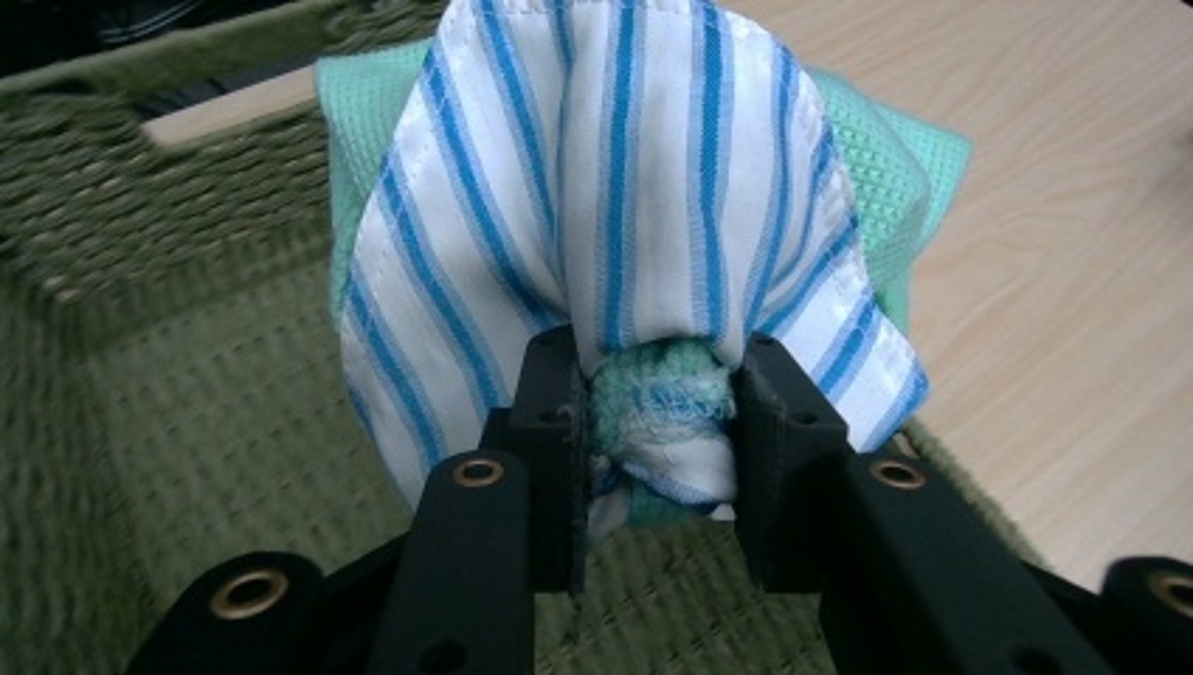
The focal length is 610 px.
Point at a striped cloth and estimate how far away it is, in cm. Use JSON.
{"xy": [611, 198], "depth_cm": 8.7}
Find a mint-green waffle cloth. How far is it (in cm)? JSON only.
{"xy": [901, 189], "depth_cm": 11.3}
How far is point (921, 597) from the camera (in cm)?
5.2
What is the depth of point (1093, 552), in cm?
28.4
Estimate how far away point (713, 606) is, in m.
0.260
